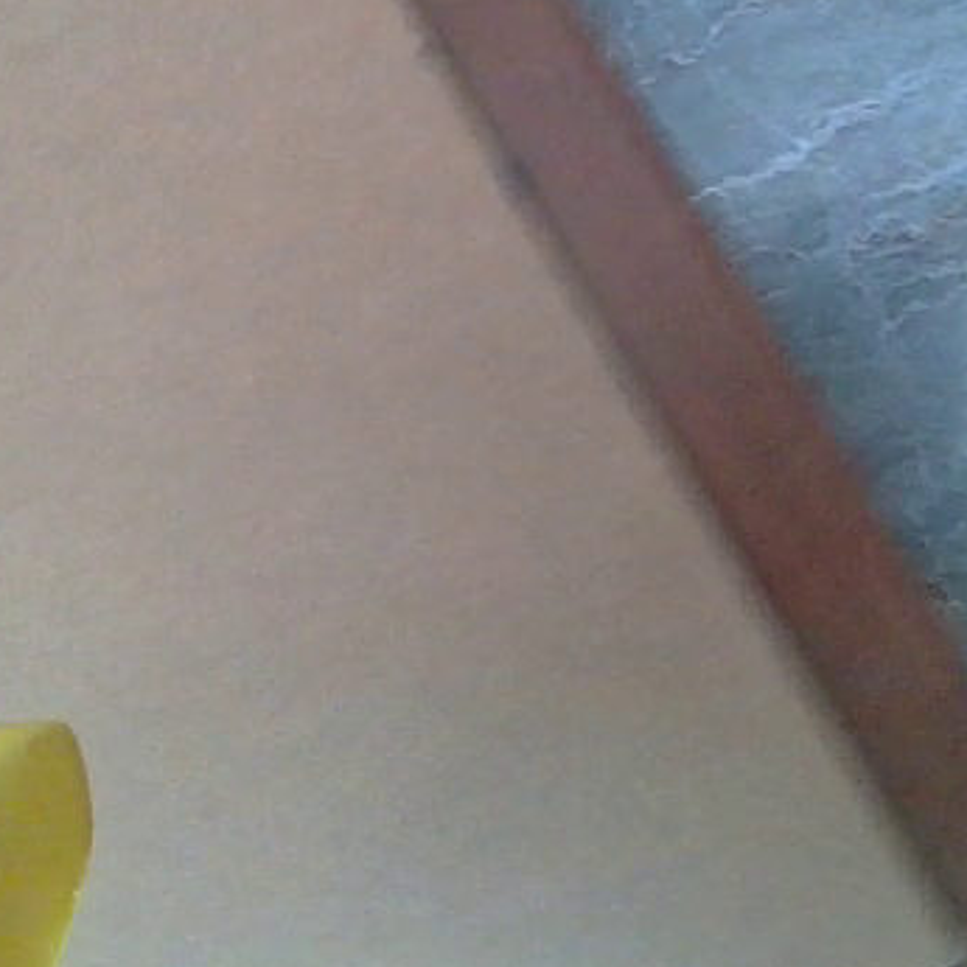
range to the matt tan board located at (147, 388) from gripper tips (cm): 9.2
